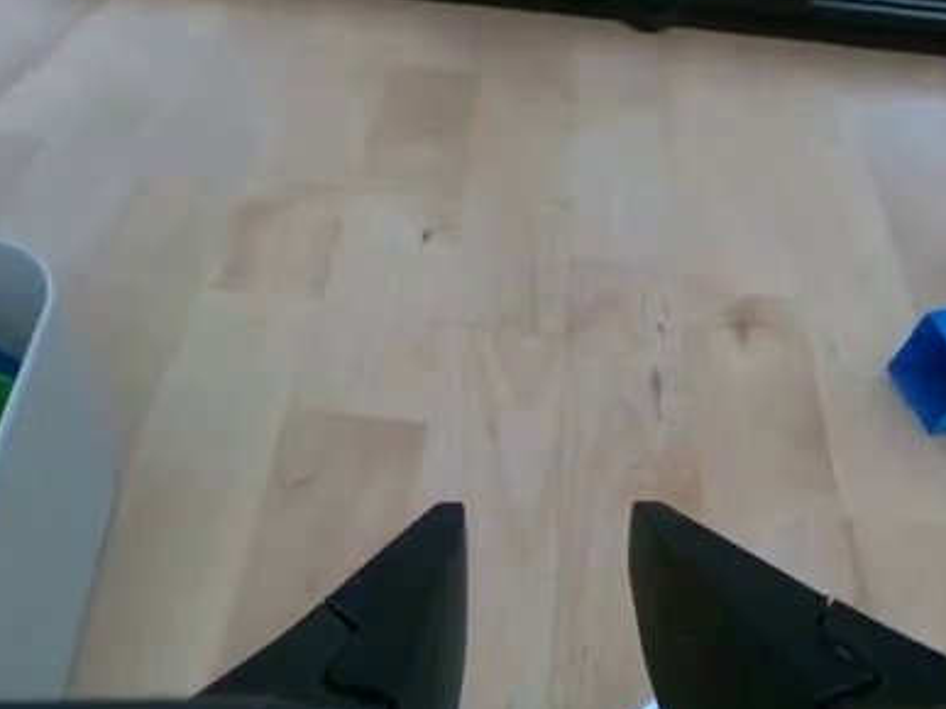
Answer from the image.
Work out how far left or right the grey bin near column 23, row 431 is from the claw.
=> 10.8 cm left
How far must the end effector move forward until its tips are level with the grey bin near column 23, row 431?
=> ~6.2 cm
